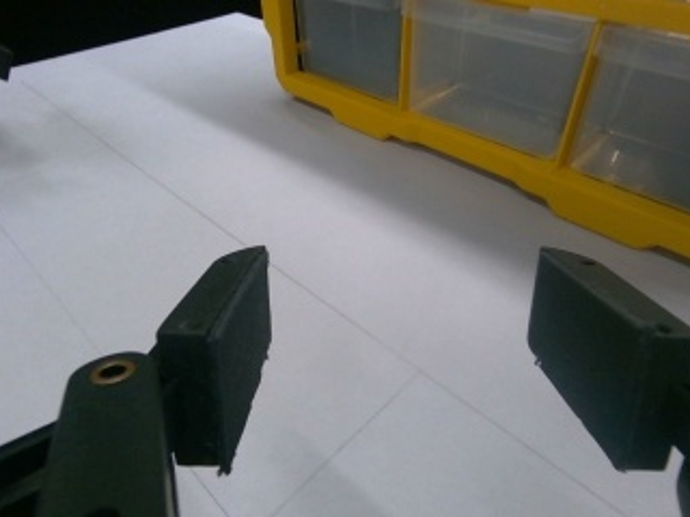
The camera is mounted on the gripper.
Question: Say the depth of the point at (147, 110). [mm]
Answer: Somewhere near 413 mm.

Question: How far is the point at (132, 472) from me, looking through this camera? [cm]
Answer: 4.9 cm.

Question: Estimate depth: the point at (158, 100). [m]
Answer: 0.431 m, roughly.

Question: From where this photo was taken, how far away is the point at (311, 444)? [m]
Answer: Maybe 0.183 m.

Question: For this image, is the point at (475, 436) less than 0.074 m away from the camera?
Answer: No

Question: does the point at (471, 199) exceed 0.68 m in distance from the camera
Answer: No

